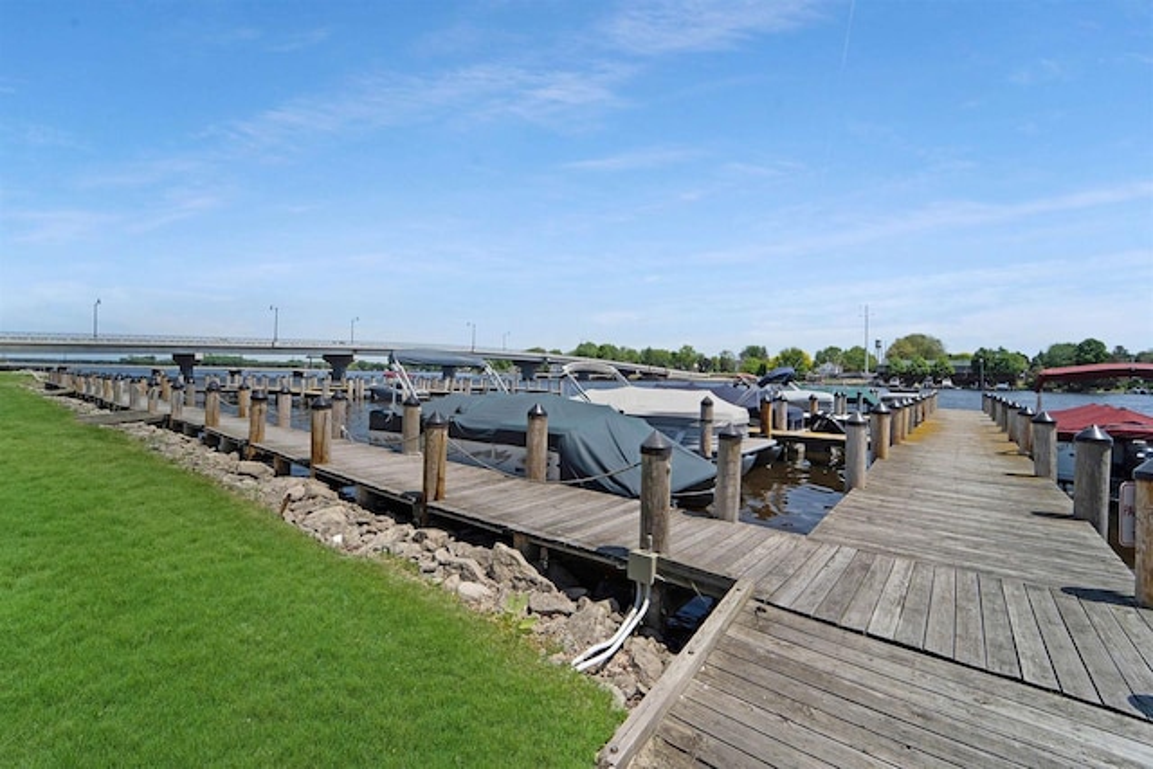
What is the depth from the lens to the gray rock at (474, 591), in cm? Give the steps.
Edges: (456, 589), (492, 594)
Physical size across the view: about 36.6 cm
Apparent size = sqrt((492 - 456)^2 + (594 - 589)^2) = 36 px
Focal length: about 570 px
Depth = focal length * physical size / apparent size = 570 * 36.6 / 36 = 579.5 cm
